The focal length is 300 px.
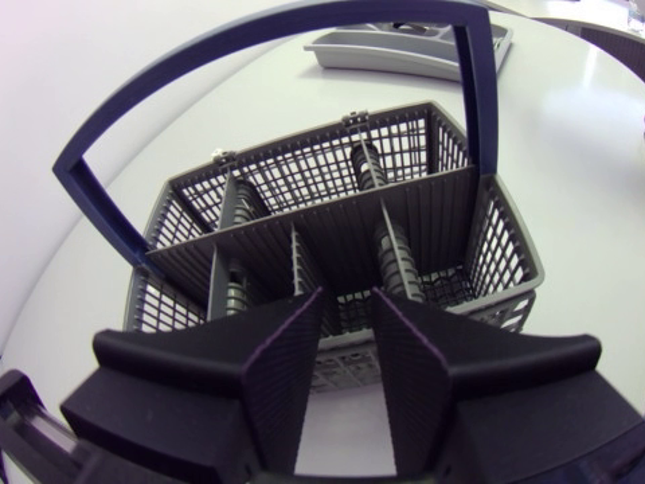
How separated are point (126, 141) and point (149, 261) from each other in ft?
1.79

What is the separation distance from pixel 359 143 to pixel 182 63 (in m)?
0.14

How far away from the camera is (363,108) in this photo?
1.354ft

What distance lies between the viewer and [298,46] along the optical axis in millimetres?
674

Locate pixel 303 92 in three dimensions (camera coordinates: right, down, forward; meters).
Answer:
(-0.039, -0.266, 0.497)

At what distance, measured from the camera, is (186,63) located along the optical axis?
8.8 cm

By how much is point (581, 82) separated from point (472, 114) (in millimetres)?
480

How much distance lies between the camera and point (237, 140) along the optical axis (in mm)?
458

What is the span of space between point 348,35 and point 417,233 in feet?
1.70

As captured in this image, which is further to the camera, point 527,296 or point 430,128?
point 430,128

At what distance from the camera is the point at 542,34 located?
1.517 ft

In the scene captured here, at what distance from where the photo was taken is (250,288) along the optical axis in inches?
7.37

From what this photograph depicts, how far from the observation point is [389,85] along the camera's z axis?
17.19 inches

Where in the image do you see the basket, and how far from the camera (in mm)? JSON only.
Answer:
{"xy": [320, 175], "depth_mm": 233}

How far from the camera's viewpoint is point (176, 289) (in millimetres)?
199

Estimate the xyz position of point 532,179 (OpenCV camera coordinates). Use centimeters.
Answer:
(22.2, -6.3, 26.3)

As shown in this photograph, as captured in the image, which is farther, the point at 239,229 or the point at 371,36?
the point at 371,36

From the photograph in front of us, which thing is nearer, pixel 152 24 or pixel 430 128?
pixel 430 128
